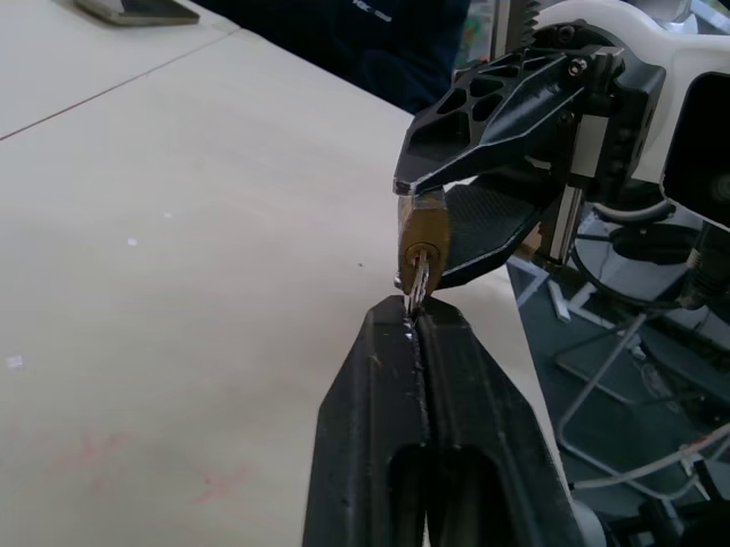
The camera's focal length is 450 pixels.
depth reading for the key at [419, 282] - 9 cm
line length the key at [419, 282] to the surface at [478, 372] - 3 cm
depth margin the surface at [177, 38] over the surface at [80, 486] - 34 cm
